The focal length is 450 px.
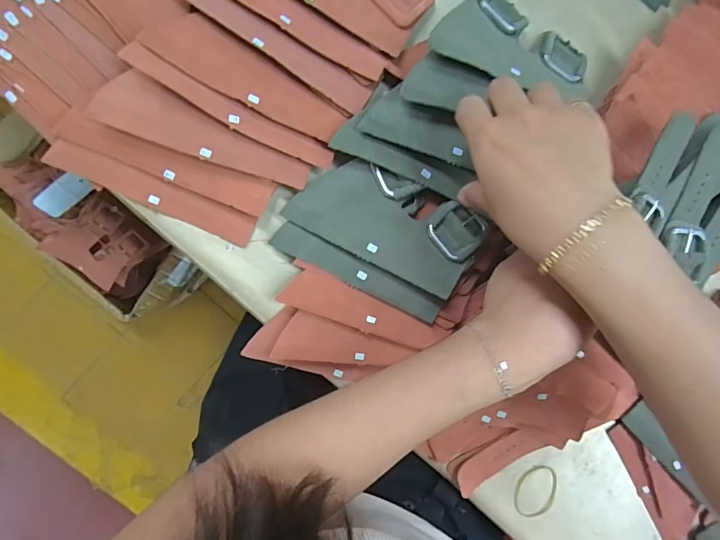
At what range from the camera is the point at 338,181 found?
0.369 m

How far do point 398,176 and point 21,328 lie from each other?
3.536 feet

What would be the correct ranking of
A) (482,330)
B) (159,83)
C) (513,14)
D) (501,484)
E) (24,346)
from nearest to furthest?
(482,330)
(159,83)
(513,14)
(501,484)
(24,346)

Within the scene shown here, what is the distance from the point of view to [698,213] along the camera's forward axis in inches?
13.51

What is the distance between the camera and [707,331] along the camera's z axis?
0.718ft

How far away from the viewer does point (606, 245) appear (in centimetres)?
21.8

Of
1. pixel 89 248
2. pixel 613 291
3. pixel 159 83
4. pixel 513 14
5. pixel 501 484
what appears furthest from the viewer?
pixel 89 248

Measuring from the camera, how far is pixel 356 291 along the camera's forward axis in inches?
14.66

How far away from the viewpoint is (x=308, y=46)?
0.354m

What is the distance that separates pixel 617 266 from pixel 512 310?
0.068 meters

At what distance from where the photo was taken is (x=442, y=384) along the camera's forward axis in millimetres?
262

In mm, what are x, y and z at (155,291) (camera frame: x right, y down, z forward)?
(-423, 46, 959)

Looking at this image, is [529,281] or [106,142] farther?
[106,142]

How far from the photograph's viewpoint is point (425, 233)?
1.181ft

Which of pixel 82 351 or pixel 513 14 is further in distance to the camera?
pixel 82 351

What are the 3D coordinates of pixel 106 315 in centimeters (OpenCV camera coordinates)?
(-58.0, 10.5, 106.4)

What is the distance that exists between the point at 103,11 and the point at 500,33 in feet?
0.958

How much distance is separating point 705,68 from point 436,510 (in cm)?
44.3

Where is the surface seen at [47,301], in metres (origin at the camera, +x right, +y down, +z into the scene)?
(-0.703, 0.073, 1.055)

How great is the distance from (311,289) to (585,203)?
0.713ft

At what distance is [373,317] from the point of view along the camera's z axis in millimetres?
374

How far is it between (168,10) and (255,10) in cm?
6.1
